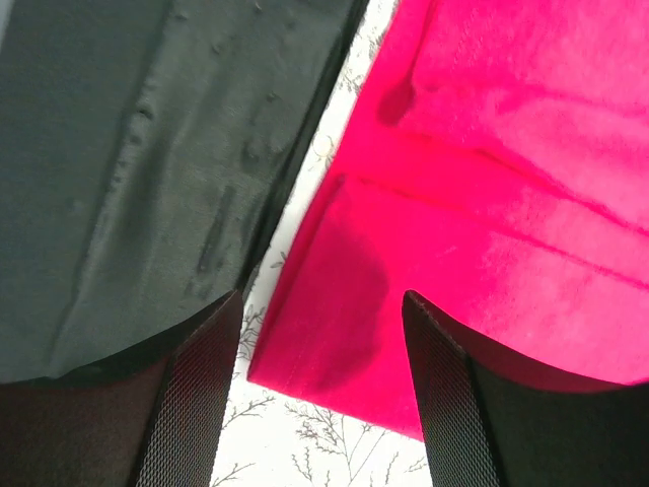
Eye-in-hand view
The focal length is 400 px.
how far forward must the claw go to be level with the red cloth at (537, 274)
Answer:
1.7 cm
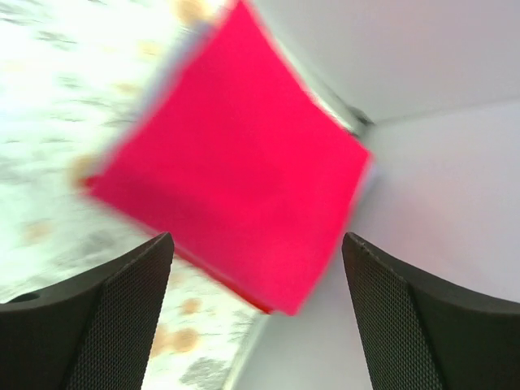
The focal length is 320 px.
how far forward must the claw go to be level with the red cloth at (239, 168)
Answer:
12.7 cm
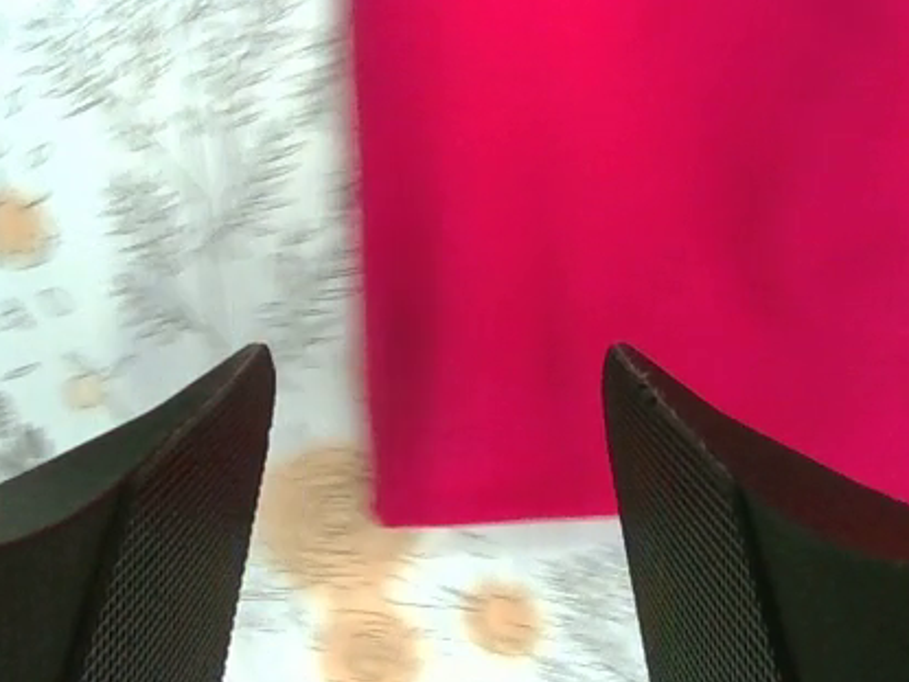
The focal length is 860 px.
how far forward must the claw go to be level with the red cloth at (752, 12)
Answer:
10.9 cm
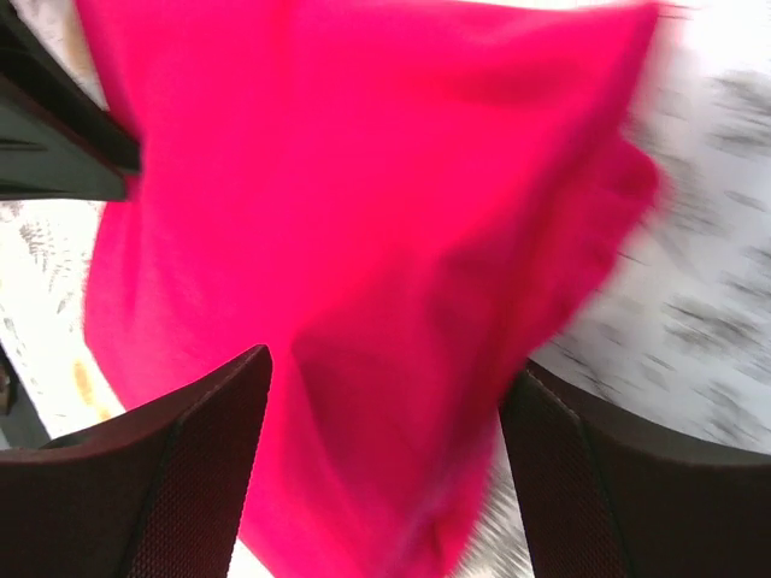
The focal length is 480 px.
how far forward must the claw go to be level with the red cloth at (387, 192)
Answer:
3.4 cm
